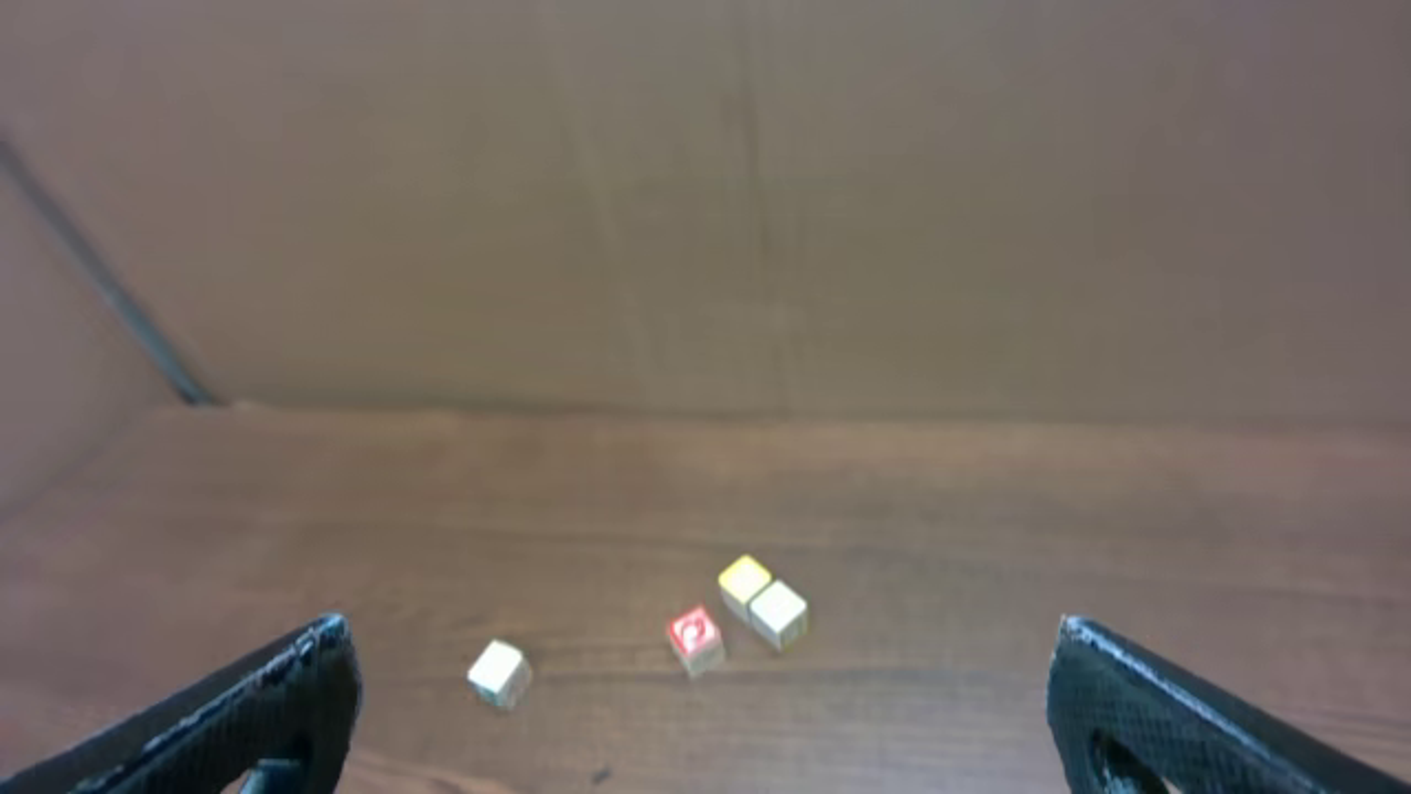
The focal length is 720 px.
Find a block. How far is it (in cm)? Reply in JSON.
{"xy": [501, 673], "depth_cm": 51.1}
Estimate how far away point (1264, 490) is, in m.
0.541
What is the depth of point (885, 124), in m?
0.521
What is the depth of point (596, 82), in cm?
55.5
